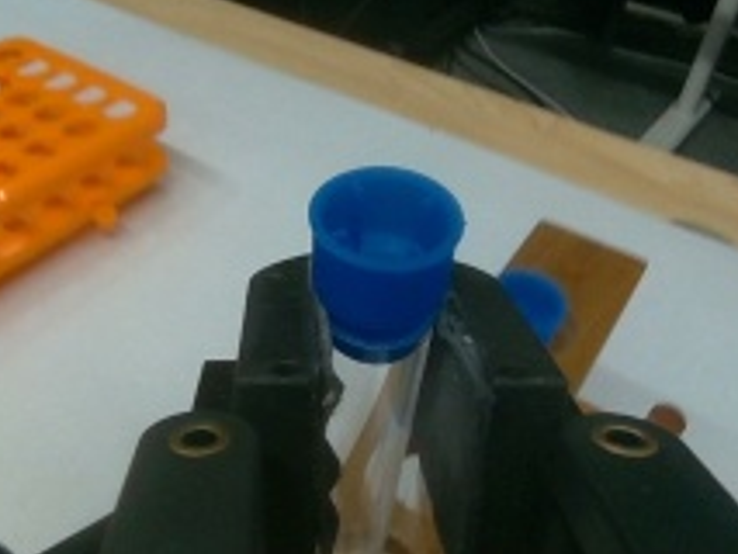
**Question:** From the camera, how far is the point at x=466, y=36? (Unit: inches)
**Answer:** 77.7 inches

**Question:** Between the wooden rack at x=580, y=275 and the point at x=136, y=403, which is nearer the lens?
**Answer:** the wooden rack at x=580, y=275

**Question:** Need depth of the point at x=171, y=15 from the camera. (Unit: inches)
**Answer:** 22.9 inches

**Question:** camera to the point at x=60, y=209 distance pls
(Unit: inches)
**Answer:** 13.2 inches

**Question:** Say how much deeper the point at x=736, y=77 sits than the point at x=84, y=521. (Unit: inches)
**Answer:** 63.9 inches

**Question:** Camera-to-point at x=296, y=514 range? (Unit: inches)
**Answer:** 3.0 inches

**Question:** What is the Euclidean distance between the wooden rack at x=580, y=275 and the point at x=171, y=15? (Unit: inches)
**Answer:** 18.2 inches

